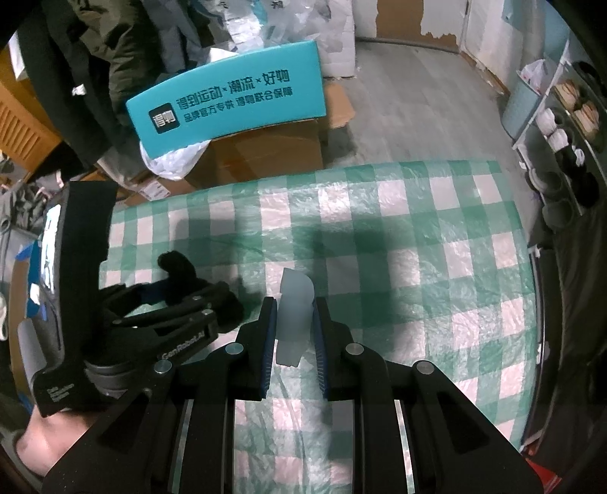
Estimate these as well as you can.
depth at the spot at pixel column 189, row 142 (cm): 36.5
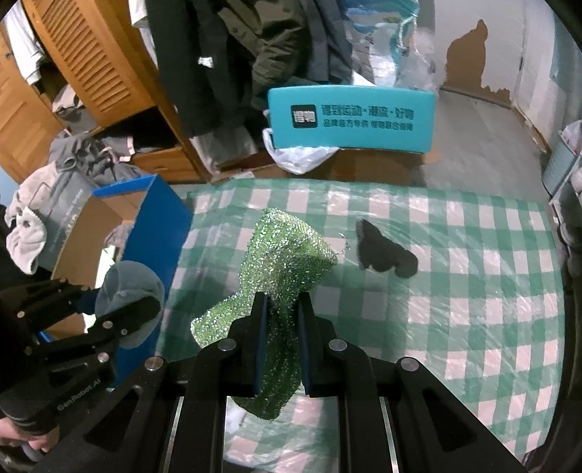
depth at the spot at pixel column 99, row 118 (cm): 65.8
